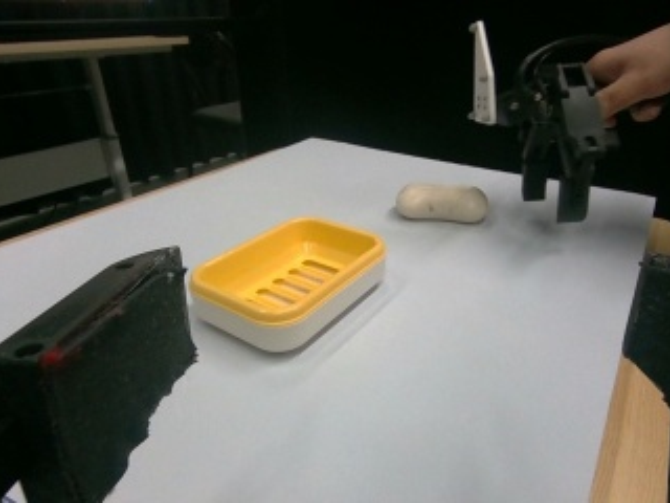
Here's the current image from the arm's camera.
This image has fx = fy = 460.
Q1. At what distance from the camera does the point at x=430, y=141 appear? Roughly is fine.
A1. ~96 cm

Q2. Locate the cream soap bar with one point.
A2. x=442, y=204

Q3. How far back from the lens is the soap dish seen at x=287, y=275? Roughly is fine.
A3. ~36 cm

